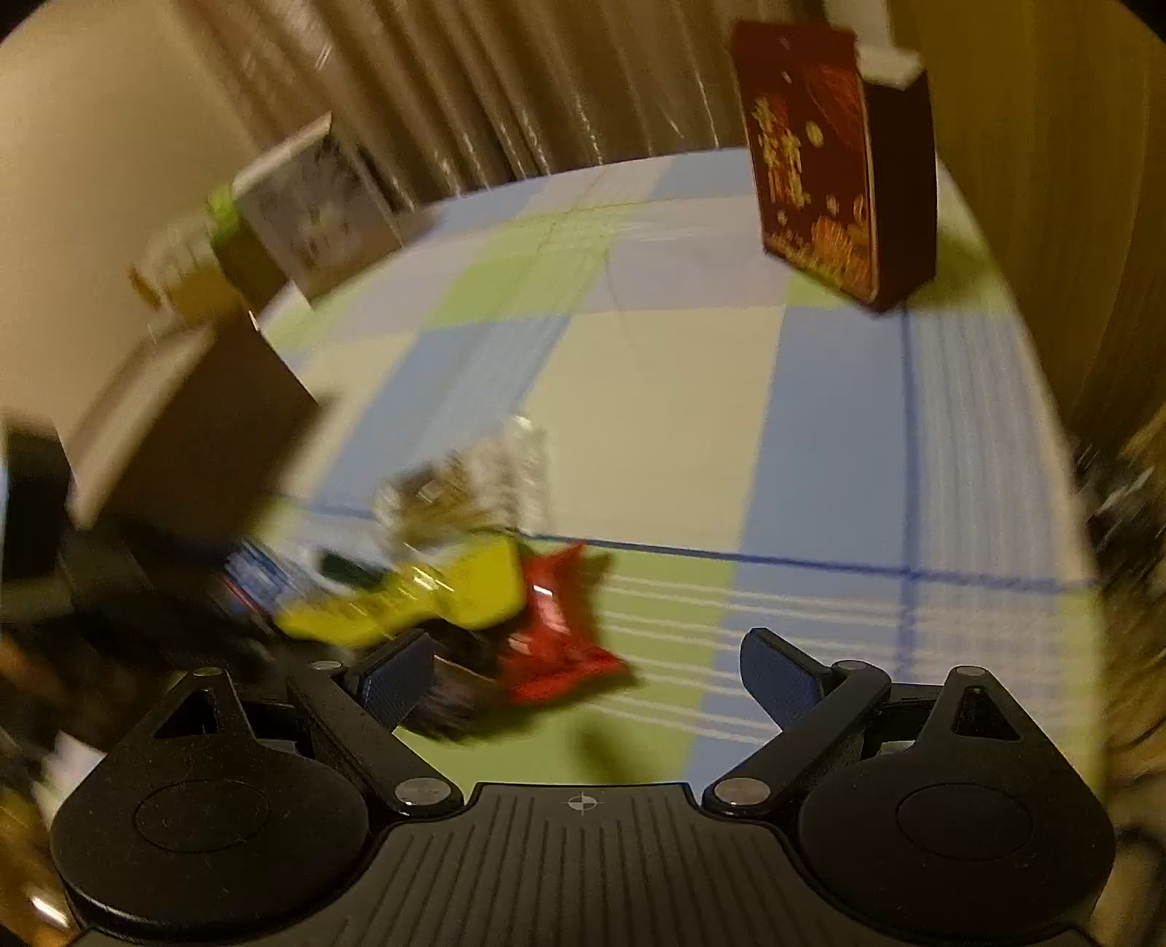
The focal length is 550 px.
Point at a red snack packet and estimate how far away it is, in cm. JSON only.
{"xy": [552, 653], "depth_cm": 20.7}
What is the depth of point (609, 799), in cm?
5.6
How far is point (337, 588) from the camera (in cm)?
29.5
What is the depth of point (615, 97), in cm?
108.7
